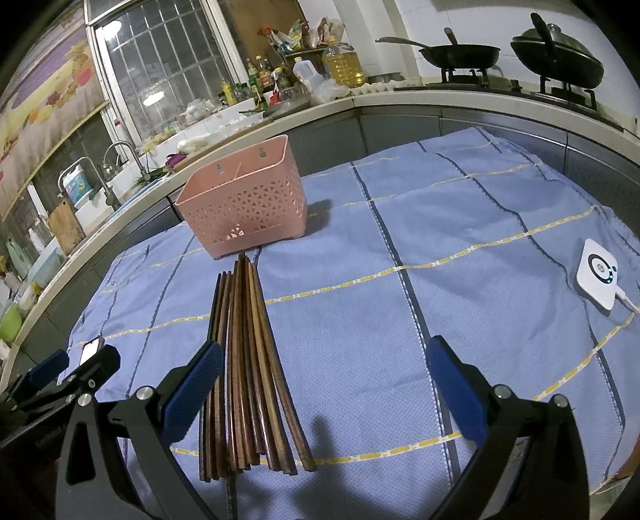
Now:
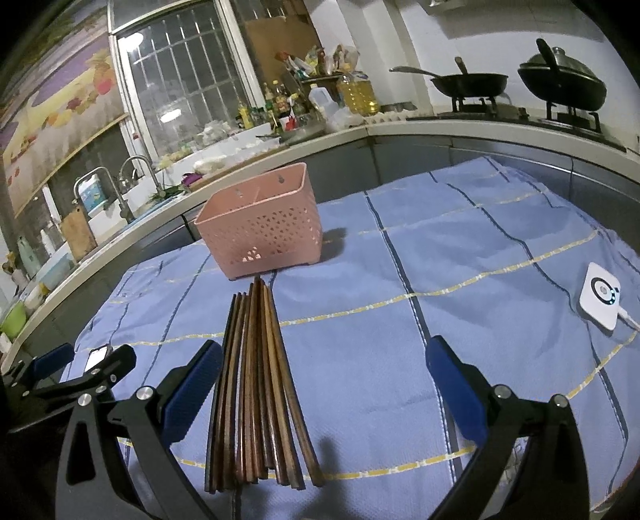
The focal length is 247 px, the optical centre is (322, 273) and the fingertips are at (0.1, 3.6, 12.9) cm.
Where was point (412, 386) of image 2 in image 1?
[402, 365]
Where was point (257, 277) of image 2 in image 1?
[241, 254]
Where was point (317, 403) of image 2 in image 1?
[305, 384]
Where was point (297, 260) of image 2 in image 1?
[281, 235]
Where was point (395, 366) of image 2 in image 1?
[384, 344]
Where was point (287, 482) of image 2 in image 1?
[279, 468]
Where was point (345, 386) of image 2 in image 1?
[332, 366]
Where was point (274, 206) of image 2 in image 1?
[255, 181]
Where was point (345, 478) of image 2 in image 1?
[337, 462]
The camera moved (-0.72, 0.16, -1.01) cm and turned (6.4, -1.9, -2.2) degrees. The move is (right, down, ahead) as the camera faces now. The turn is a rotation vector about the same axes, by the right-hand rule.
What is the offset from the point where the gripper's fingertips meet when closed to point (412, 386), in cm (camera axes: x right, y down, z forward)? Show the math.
In image 1: (402, 365)
Lens distortion: too large to triangulate
Depth by eye ≈ 16.6 cm
Right of the camera ≈ 6.9 cm
Down from the camera ≈ 8.7 cm
From the fingertips = (right, down, depth) − fingertips = (6.9, 8.7, 16.6) − (0.1, 3.6, 12.9) = (6.8, 5.1, 3.7) cm
Between the fingers? no
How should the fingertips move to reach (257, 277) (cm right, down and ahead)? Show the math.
In image 1: (241, 254)
Lens distortion: small
With the camera's turn undone = (241, 254) rotated by (-6.4, 1.9, 2.2) degrees = (250, 279)
Disparity in x = 250 − 257 = -7 px, too small to triangulate
Depth by eye ≈ 33.0 cm
Right of the camera ≈ -9.0 cm
Down from the camera ≈ 0.6 cm
From the fingertips = (right, down, depth) − fingertips = (-9.0, 0.6, 33.0) − (0.1, 3.6, 12.9) = (-9.1, -3.0, 20.1) cm
Between the fingers? no
